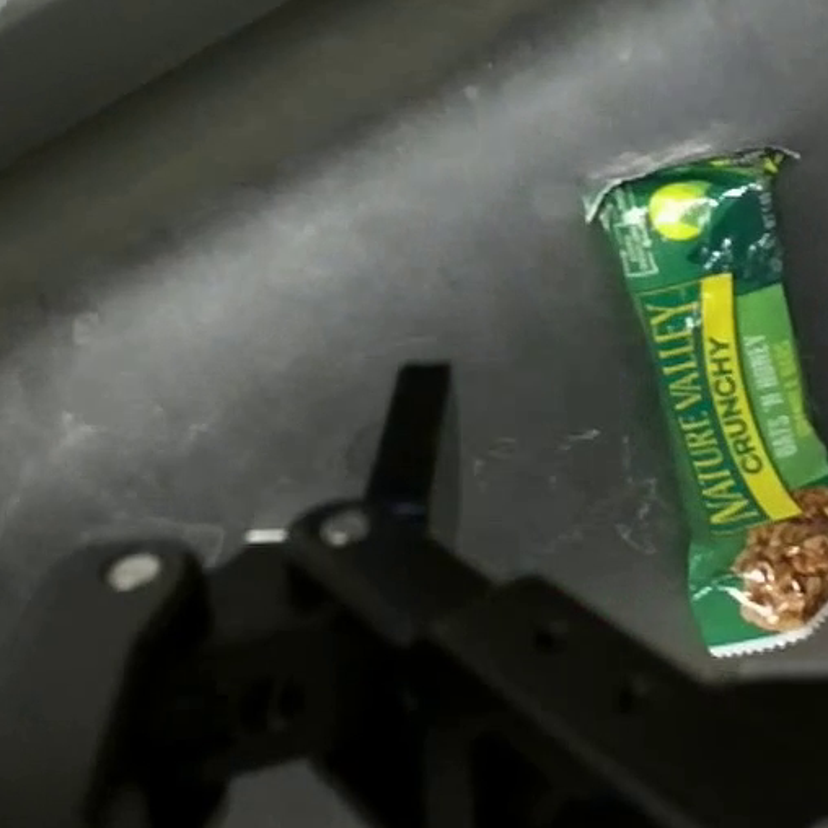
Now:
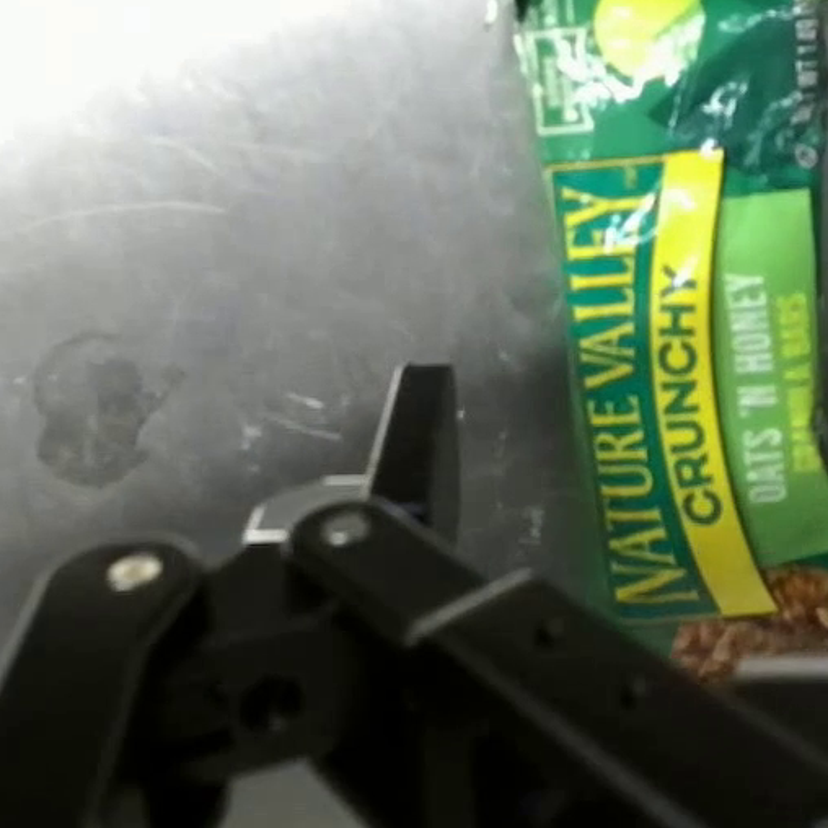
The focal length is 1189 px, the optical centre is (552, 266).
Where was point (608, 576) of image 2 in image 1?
[705, 510]
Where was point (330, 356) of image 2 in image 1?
[518, 415]
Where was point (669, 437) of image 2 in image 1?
[727, 429]
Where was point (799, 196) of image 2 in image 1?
[776, 287]
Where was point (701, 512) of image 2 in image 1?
[752, 467]
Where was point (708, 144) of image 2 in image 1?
[722, 269]
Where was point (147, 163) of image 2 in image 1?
[393, 320]
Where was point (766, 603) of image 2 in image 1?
[796, 510]
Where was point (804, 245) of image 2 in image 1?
[783, 313]
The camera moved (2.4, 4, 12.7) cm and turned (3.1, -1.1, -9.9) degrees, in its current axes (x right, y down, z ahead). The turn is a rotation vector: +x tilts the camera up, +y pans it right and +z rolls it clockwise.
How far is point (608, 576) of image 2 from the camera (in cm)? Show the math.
Same point in image 1: (705, 510)
Lens distortion: small
Without the rotation = (705, 510) rotated by (-3.1, 1.1, 9.9) degrees = (680, 603)
Disparity in x = 680 − 608 = 72 px
Pixels from centre = 680 − 552 = 128 px
Depth = (focal length × move right − pixels from centre × move ahead) / disparity = (1189 × 2.4 − 128 × 12.7) / 72 = (2853.6 − 1625.6) / 72 = 1228 / 72 = 17.1 cm
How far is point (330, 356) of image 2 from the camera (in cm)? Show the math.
Same point in image 1: (518, 415)
Lens distortion: small
Without the rotation = (518, 415) rotated by (-3.1, 1.1, 9.9) degrees = (510, 474)
Disparity in x = 510 − 330 = 180 px
Pixels from centre = 510 − 552 = -42 px
Depth = (focal length × move right − pixels from centre × move ahead) / disparity = (1189 × 2.4 − (-42) × 12.7) / 180 = (2853.6 − (-533.4)) / 180 = 3387 / 180 = 18.8 cm
